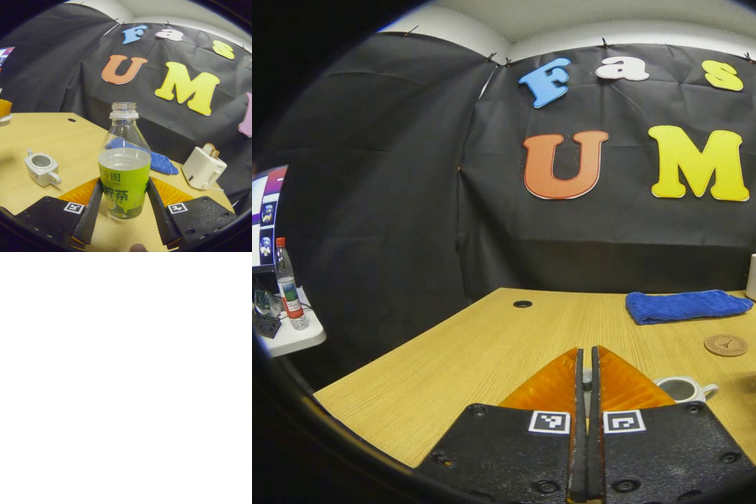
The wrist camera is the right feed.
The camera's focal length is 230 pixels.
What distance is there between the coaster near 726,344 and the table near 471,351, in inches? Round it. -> Just about 18 in.
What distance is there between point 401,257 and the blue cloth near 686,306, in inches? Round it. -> Just about 34 in.
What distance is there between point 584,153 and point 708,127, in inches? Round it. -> Just about 18 in.
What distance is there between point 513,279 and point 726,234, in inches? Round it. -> Just about 30 in.
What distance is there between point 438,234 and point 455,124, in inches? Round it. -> Just about 20 in.
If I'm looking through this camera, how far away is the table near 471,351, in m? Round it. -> Looks like 0.38 m.
